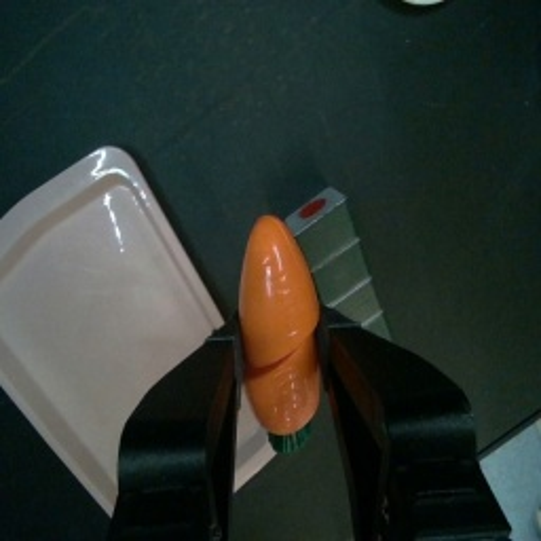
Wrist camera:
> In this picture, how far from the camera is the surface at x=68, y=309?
I'd estimate 8.4 inches.
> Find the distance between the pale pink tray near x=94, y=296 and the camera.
Its depth is about 8.4 inches.
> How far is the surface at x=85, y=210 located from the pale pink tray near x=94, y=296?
Approximately 1.7 inches.
